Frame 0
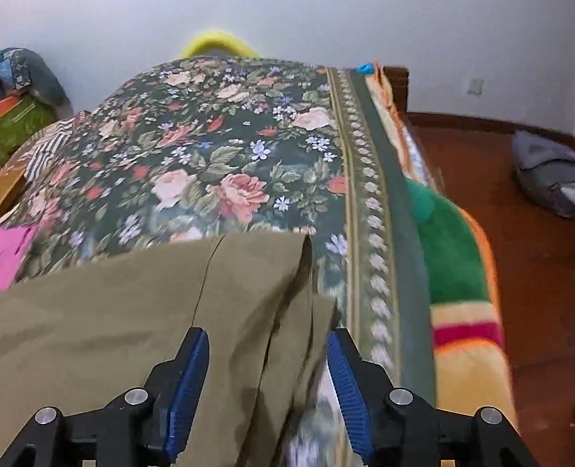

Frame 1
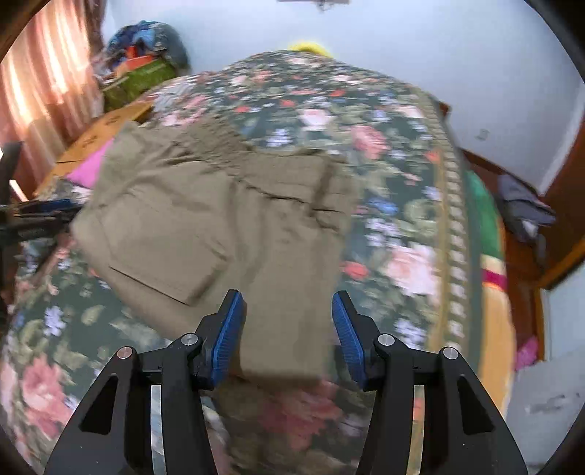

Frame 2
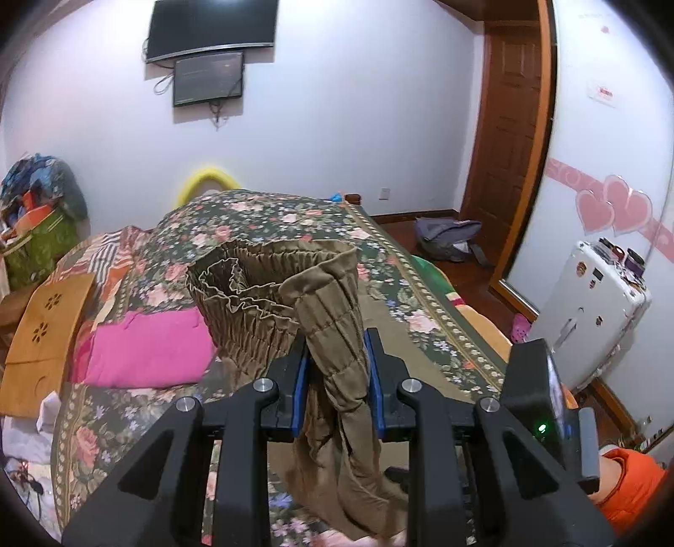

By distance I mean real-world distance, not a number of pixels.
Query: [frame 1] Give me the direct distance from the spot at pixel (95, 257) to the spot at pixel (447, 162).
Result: roughly 0.40 m
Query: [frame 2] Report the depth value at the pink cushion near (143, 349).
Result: roughly 0.31 m
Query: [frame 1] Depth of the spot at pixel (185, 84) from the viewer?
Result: roughly 0.74 m
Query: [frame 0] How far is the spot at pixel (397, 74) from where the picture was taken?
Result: roughly 0.71 m
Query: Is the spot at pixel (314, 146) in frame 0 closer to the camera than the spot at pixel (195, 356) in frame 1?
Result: no
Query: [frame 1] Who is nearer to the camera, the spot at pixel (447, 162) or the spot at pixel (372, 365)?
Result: the spot at pixel (372, 365)
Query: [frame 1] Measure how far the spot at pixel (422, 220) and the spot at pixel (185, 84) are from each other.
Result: roughly 1.04 m
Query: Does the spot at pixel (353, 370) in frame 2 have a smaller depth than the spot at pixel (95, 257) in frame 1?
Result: yes
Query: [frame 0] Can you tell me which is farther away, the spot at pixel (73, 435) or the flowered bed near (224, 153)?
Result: the flowered bed near (224, 153)
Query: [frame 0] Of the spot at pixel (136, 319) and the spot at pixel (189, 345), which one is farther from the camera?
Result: the spot at pixel (136, 319)
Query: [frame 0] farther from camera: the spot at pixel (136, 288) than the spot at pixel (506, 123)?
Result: no
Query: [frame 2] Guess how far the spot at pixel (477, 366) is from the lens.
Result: roughly 0.35 m
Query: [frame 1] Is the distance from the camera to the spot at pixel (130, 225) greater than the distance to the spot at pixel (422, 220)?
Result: no
